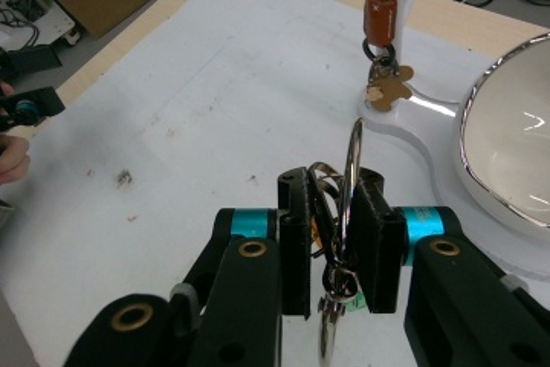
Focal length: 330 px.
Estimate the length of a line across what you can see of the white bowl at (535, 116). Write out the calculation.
Actual span ≈ 12.5 cm
Opposite edges: (535, 37), (535, 234)
Span in pixels = 234 - 37 = 197 px
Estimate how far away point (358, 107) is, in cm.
33.4
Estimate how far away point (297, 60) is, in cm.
39.3
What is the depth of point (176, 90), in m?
0.420
